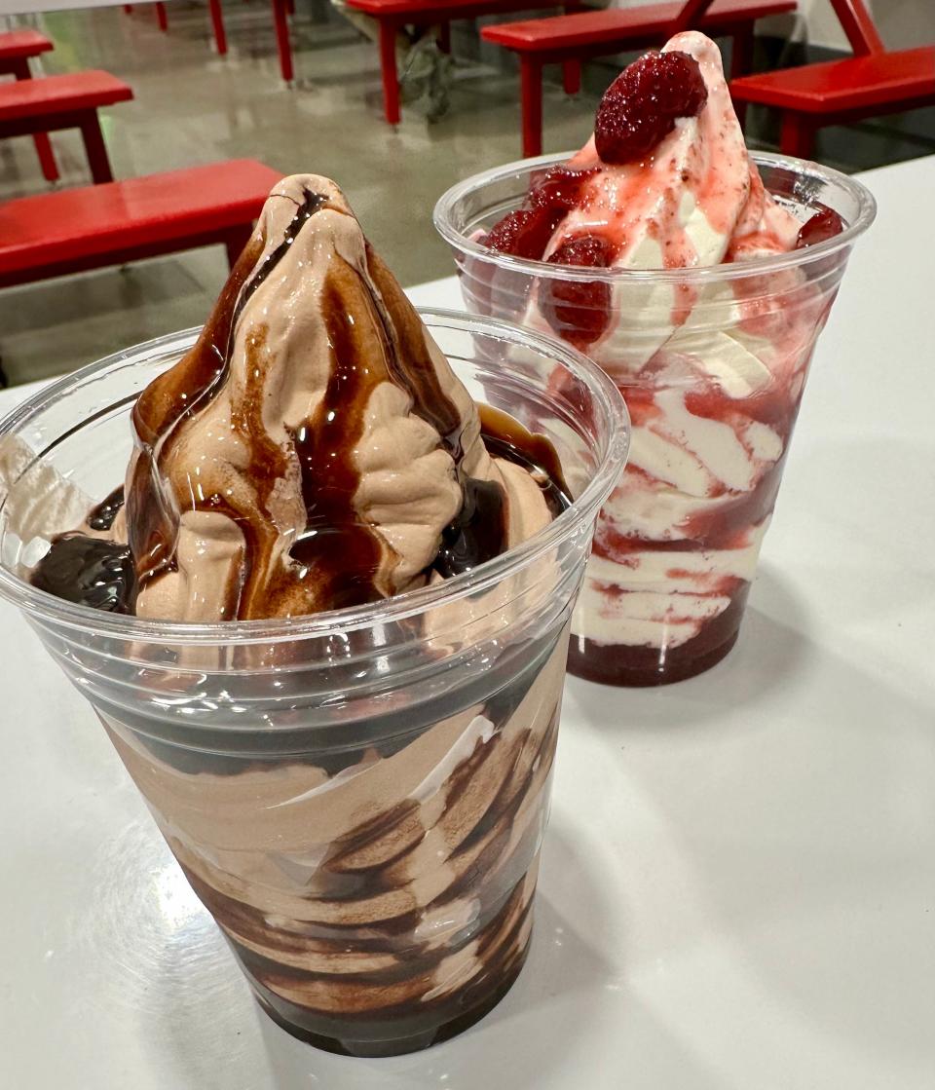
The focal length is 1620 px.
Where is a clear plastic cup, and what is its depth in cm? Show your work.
Position in the image: (679, 405)
Edge pixels: (684, 676), (753, 153)
Size in the image = √((753 - 684)² + (676 - 153)²) = 528 px
Physical size ≈ 11.8 cm
Depth = focal length × physical size / size in the image = 1620 × 11.8 / 528 = 36.2 cm
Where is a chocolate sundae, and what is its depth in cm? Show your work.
Position in the image: (320, 698)
Edge pixels: (275, 189), (392, 1052)
Size in the image = √((392 - 275)² + (1052 - 189)²) = 871 px
Physical size ≈ 15.2 cm
Depth = focal length × physical size / size in the image = 1620 × 15.2 / 871 = 28.3 cm
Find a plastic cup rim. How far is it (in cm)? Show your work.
Position in the image: (654, 276)
Edge pixels: (438, 230), (870, 223)
Size in the image = √((870 - 438)² + (230 - 223)²) = 432 px
Physical size ≈ 9.3 cm
Depth = focal length × physical size / size in the image = 1620 × 9.3 / 432 = 34.9 cm
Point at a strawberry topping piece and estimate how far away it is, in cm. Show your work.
Position in the image: (648, 104)
Edge pixels: (597, 153), (694, 58)
Size in the image = √((694 - 597)² + (153 - 58)²) = 136 px
Physical size ≈ 3.1 cm
Depth = focal length × physical size / size in the image = 1620 × 3.1 / 136 = 36.9 cm
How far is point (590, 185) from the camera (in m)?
0.382
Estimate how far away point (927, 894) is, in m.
0.332
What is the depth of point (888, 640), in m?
0.397
